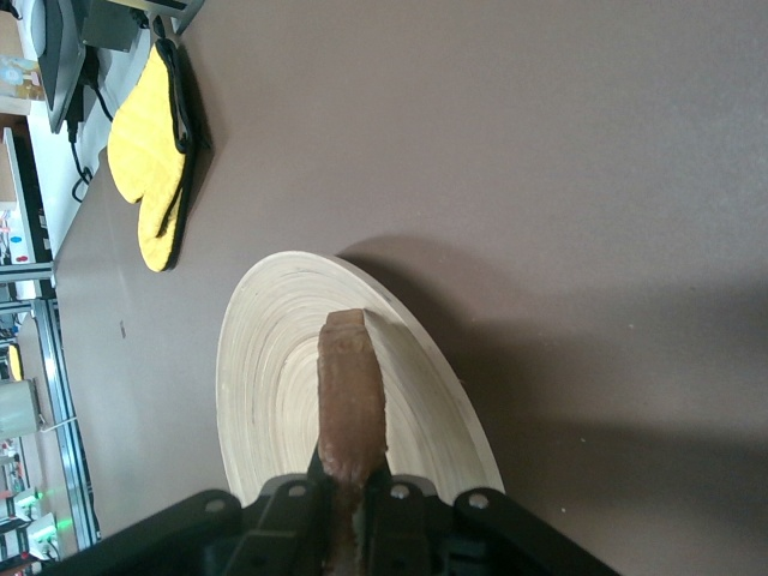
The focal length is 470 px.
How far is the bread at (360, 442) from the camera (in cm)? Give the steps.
Physical size ≈ 2.1 cm
Edge pixels: (318, 442), (385, 442)
Size in the image = 385 - 318 = 67 px
Distance from the camera = focal length × physical size / size in the image = 470 × 2.1 / 67 = 14.7 cm
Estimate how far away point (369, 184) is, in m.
0.297
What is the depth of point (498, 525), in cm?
10.3
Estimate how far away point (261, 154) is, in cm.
39.2
